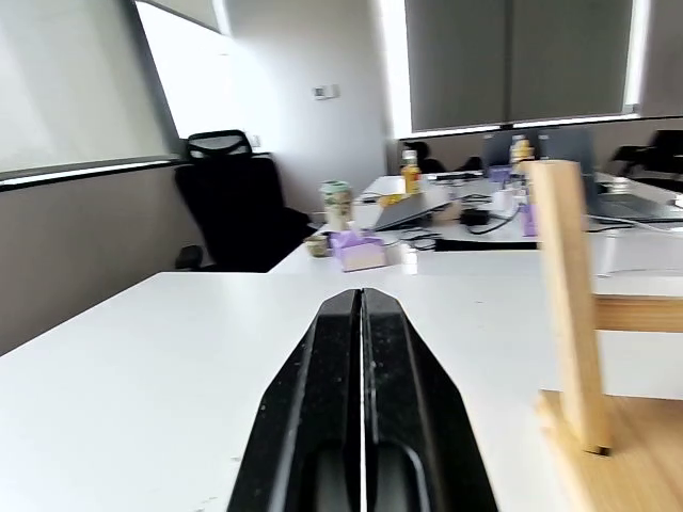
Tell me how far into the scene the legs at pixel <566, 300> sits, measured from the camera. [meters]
0.216

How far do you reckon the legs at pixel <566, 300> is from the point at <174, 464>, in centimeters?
34.4

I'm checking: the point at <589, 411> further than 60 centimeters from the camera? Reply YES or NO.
NO

